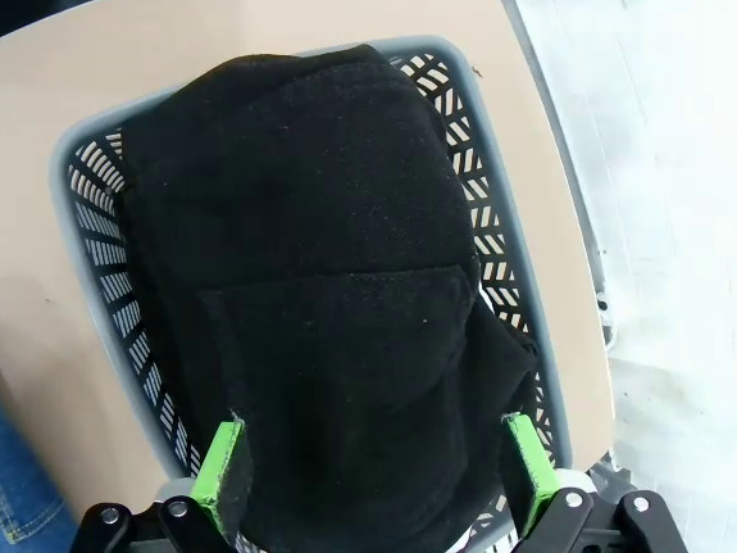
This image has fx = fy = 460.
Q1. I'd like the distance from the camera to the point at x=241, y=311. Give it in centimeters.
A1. Approx. 16.5 centimetres

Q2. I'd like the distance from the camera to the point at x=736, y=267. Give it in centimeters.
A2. Approx. 107.1 centimetres

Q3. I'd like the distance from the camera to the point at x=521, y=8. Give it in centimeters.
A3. Approx. 146.8 centimetres

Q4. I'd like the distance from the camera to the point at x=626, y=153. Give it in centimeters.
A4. Approx. 132.7 centimetres

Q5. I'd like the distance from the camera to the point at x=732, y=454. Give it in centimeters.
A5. Approx. 116.9 centimetres

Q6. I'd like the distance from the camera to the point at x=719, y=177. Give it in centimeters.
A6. Approx. 104.5 centimetres

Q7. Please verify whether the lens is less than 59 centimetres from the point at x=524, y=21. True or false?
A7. False

